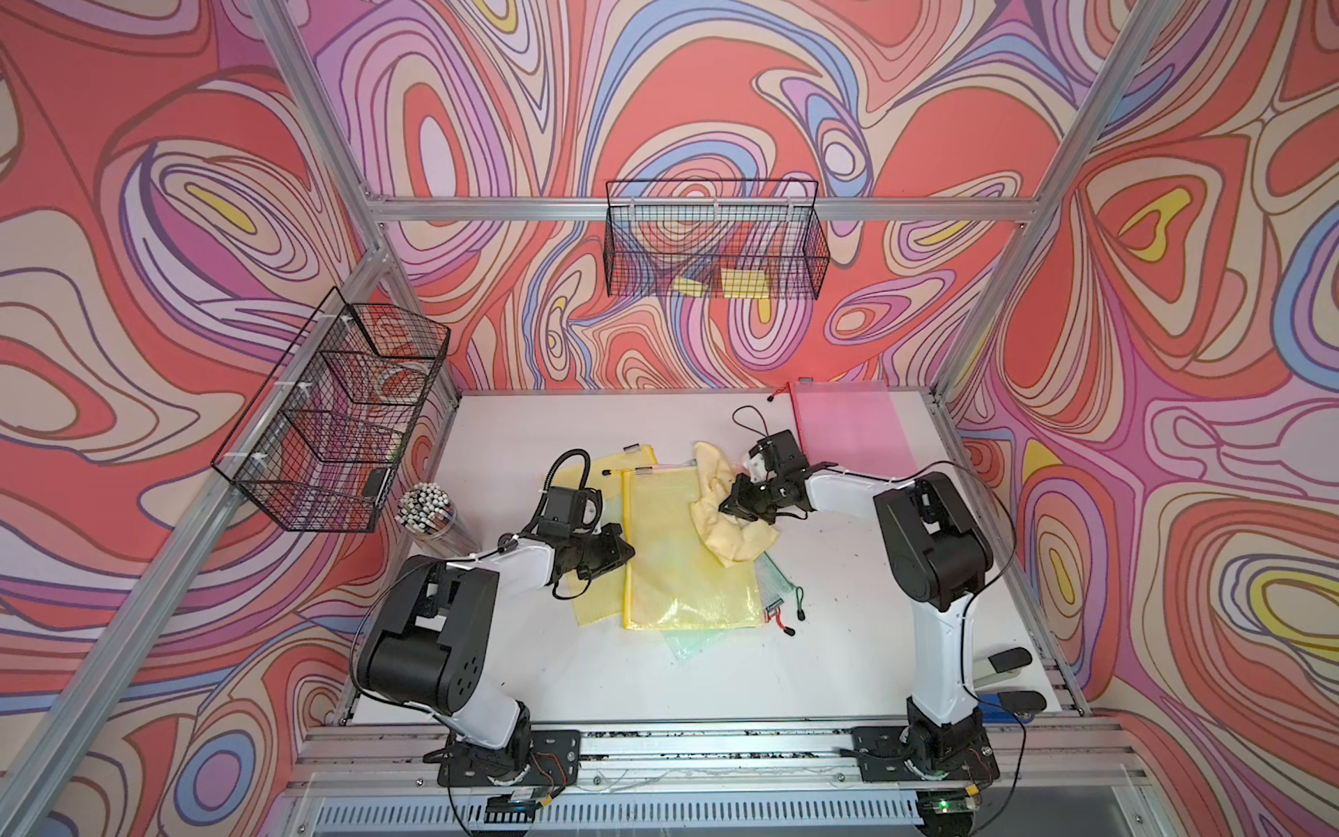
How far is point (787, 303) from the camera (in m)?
1.099
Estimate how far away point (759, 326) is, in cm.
113.7
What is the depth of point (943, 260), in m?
1.016
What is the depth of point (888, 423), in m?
1.182
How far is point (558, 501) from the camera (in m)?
0.767
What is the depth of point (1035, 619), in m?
0.934
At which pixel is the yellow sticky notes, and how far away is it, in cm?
(738, 286), 84.5 cm
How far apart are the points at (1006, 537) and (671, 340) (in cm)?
81.3
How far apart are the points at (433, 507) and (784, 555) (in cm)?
62.8
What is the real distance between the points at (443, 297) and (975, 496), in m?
1.189
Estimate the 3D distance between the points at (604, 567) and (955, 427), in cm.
90.5
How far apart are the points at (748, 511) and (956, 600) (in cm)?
39.4
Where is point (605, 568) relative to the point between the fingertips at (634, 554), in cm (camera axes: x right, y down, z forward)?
-4.0, 0.3, -9.2
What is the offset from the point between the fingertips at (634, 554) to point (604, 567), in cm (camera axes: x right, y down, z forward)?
-4.1, 0.1, -9.4
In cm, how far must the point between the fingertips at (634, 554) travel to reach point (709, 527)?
15.1
